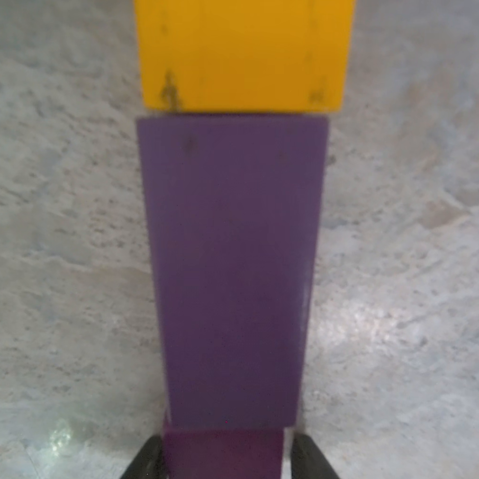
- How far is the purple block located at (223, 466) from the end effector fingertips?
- about 17 millimetres
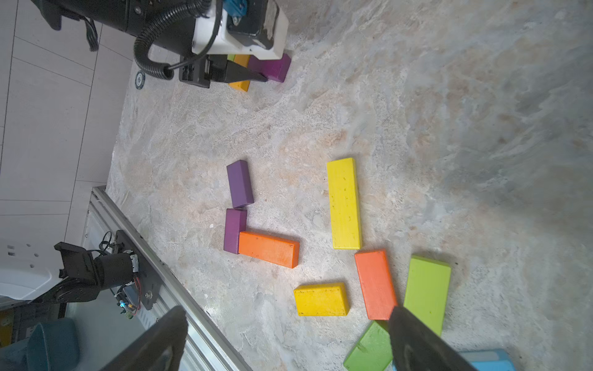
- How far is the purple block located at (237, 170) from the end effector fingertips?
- about 239 millimetres
